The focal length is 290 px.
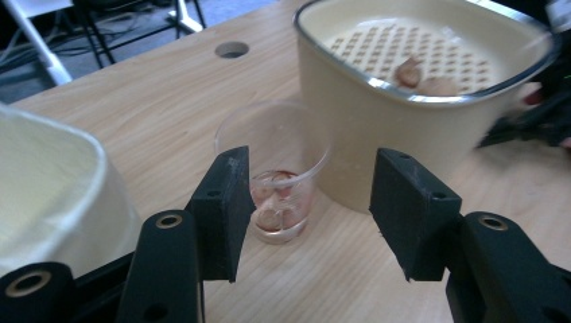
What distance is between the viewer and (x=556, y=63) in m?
0.267

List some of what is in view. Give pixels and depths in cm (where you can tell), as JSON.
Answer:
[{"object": "wooden table", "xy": [169, 106], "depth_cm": 34.1}, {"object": "small clear plastic cup", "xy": [276, 175]}, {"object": "cream strainer bowl", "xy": [377, 135], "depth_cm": 17.4}]

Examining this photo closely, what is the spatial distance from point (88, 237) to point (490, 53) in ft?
0.859

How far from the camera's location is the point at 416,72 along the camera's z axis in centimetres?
19.3

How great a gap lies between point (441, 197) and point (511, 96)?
12.6cm

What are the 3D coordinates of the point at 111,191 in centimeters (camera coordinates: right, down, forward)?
(-5.8, 1.0, 9.7)

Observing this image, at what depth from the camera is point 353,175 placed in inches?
8.40

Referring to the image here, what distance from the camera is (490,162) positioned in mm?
281

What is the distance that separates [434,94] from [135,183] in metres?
0.254

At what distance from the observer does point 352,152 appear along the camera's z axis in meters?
0.199

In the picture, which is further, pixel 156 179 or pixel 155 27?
pixel 155 27

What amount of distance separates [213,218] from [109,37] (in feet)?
6.714

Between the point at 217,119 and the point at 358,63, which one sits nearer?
the point at 358,63

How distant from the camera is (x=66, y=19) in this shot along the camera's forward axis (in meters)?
1.624

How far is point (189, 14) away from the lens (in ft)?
6.113

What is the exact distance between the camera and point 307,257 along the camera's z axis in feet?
0.729

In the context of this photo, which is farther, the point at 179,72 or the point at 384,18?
the point at 179,72

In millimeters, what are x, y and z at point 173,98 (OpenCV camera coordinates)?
(-135, -76, 351)
